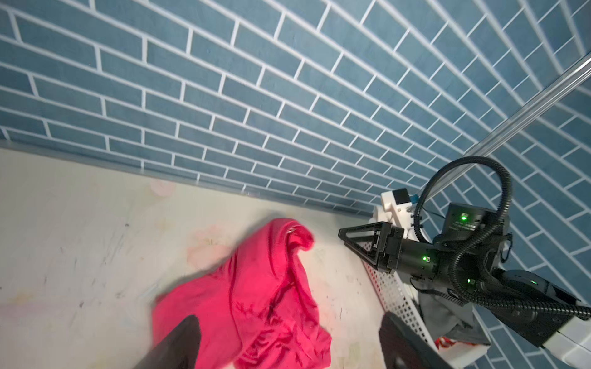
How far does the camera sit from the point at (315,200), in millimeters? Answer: 721 millimeters
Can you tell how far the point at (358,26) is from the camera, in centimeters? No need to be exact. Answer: 39 centimeters
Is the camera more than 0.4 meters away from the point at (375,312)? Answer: yes
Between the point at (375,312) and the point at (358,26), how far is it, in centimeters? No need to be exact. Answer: 61 centimeters
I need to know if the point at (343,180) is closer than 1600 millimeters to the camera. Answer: yes
